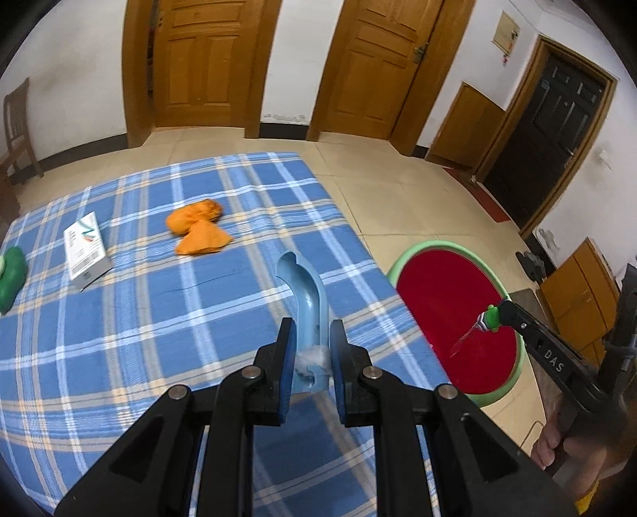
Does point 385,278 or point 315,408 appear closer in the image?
point 315,408

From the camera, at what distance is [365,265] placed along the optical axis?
0.254 meters

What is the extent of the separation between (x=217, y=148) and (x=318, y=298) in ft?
5.217

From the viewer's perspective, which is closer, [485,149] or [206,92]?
[206,92]

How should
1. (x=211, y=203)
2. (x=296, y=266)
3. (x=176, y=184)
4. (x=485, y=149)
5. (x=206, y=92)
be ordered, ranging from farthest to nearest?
1. (x=485, y=149)
2. (x=206, y=92)
3. (x=176, y=184)
4. (x=211, y=203)
5. (x=296, y=266)

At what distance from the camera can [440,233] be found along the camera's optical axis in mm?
1311

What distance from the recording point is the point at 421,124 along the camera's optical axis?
1.708 metres

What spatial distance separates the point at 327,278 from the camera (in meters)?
0.233

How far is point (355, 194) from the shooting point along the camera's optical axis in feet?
4.387

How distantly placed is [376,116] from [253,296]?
85.90 inches

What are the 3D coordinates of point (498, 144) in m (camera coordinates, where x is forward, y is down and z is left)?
(1.796, -1.233, -1.903)

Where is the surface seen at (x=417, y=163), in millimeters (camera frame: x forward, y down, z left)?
(1907, -882, -905)

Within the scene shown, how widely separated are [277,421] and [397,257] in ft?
3.642

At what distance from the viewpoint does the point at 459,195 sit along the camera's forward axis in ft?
5.769

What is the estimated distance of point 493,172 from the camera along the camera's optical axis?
6.664 feet

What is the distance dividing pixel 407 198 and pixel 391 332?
1.437 m

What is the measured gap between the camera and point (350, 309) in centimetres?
21.6

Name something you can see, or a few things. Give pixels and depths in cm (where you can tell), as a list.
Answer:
- white box (85,250)
- orange cloth (199,230): 21.6 cm
- checked tablecloth (139,338): 15.5 cm
